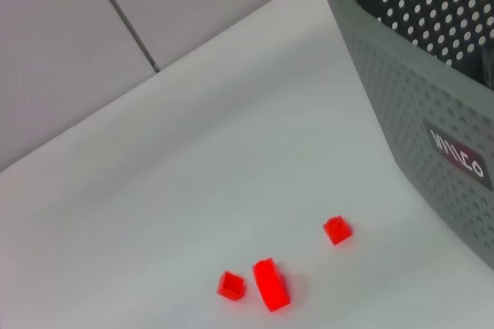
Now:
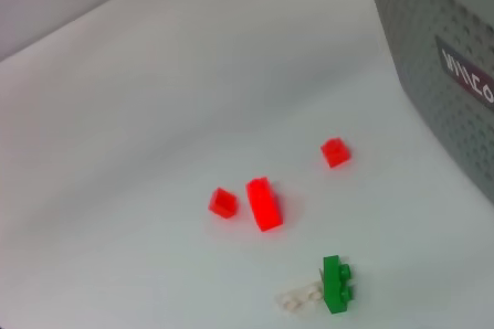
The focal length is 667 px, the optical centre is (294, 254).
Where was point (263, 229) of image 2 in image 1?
[271, 309]
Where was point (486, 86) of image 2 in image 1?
[475, 162]
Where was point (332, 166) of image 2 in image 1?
[335, 243]
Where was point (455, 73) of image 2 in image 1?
[445, 151]
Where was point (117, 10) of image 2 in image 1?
[123, 108]
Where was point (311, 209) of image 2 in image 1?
[317, 286]
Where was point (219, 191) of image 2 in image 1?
[226, 275]
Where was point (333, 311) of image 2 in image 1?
out of view
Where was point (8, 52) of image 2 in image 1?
[19, 154]
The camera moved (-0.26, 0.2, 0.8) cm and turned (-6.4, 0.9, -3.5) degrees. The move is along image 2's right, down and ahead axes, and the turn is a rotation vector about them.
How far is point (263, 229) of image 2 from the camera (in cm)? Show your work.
Same point in image 1: (271, 309)
Lens distortion: small
Corrected for the turn = (271, 309) rotated by (6.4, -0.9, 3.5) degrees = (260, 233)
Shift in y = 233 - 229 = 4 px, too small to triangulate
Depth by eye ≈ 44.6 cm
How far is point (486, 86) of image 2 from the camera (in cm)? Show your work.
Same point in image 1: (475, 162)
Lens distortion: small
Corrected for the turn = (475, 162) rotated by (6.4, -0.9, 3.5) degrees = (475, 96)
Shift in x = 475 - 486 = -11 px
Pixels from centre = 475 - 294 = 181 px
Depth = (focal length * move right - pixels from centre * move ahead) / shift = (667 * (-0.26) - 181 * 0.8) / (-11) = (-173.42 - 144.8) / (-11) = -318.22 / (-11) = 28.9 cm
